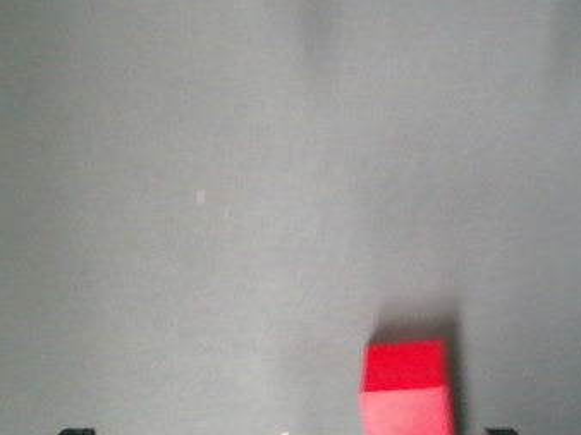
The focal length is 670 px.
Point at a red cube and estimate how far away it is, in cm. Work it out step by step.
Pixel: (406, 384)
Endpoints: (362, 402), (451, 395)
Apparent size = sqrt((451 - 362)^2 + (402 - 395)^2) = 89 px
True size: about 3.8 cm
Distance from the camera = focal length * true size / apparent size = 670 * 3.8 / 89 = 28.6 cm
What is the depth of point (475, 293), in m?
0.290
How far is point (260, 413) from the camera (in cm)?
32.1
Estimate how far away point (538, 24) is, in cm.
25.0
